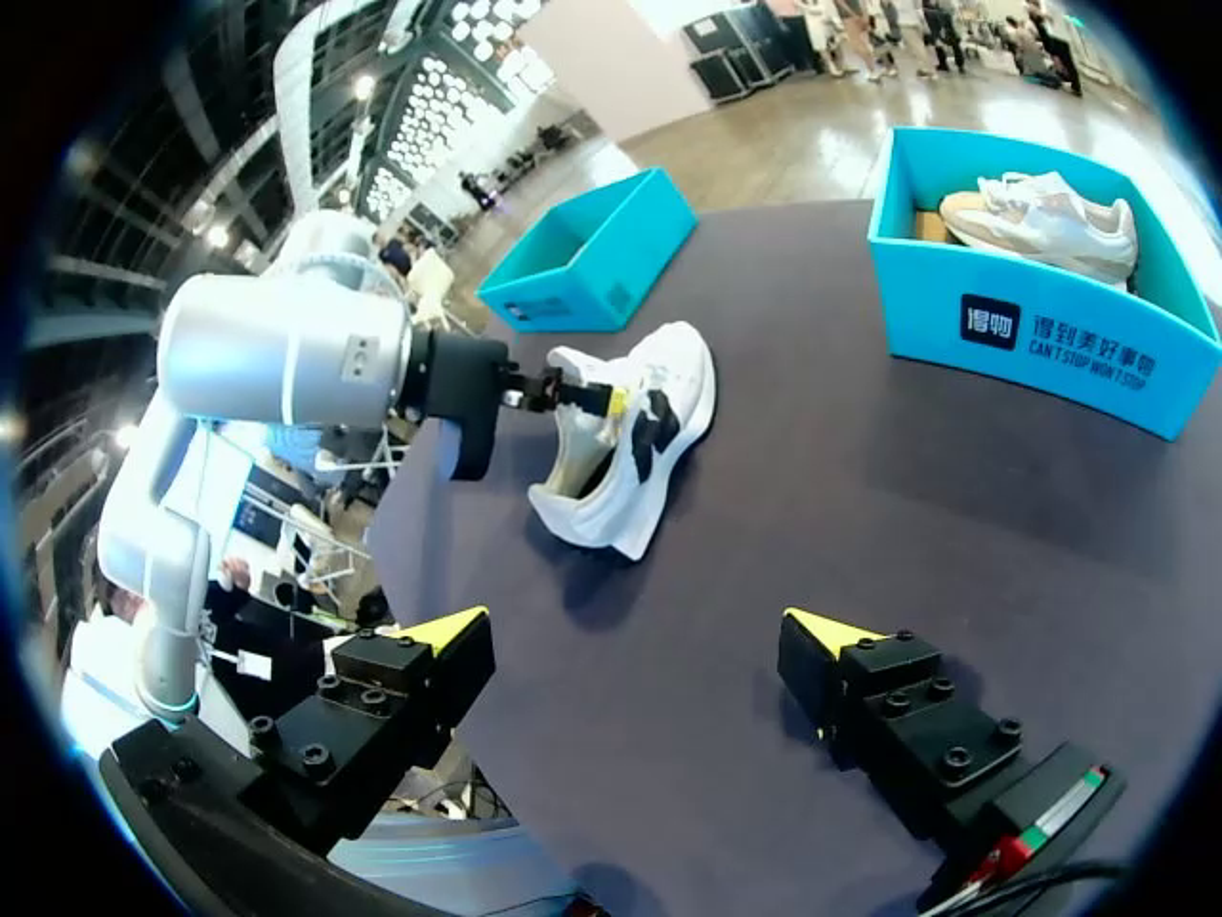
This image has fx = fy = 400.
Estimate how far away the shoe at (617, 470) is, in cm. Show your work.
Actual span ≈ 21.2 cm
Endpoints: (606, 546), (637, 346)
Apparent span = √((637 − 606)² + (546 − 346)²) = 202 px
Distance from the camera = focal length × actual span / apparent span = 400 × 21.2 / 202 = 42.0 cm
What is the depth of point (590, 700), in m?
0.358
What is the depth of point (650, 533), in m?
0.402
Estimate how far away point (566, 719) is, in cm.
36.1
